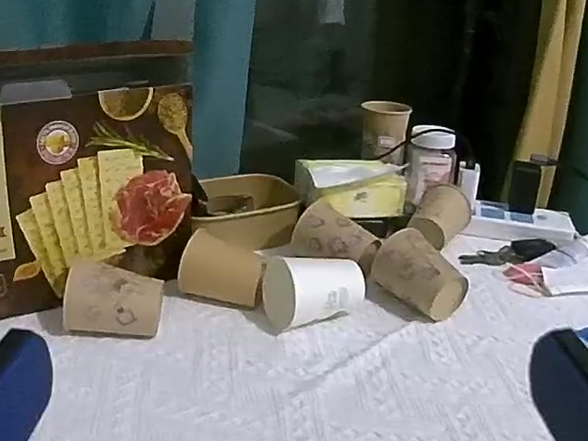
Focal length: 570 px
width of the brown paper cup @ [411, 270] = 6.3 centimeters
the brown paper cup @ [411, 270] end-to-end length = 10.6 centimeters
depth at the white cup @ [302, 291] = 52.3 centimeters
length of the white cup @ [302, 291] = 10.2 centimeters
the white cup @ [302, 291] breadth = 6.0 centimeters
